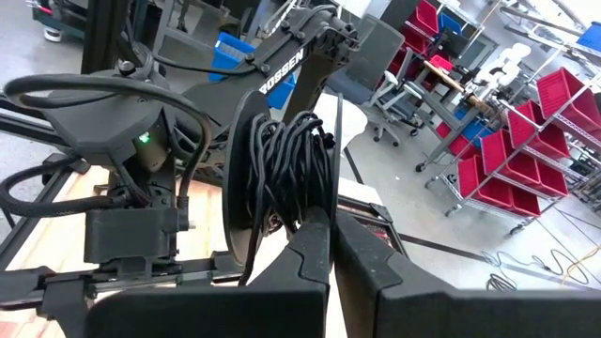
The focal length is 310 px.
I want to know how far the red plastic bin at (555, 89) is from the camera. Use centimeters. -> approx. 254 centimetres
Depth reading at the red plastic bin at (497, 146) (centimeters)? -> approx. 288 centimetres
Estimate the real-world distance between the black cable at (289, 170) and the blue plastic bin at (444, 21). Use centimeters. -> approx. 543 centimetres
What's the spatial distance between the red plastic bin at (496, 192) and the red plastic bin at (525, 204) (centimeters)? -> approx. 56 centimetres
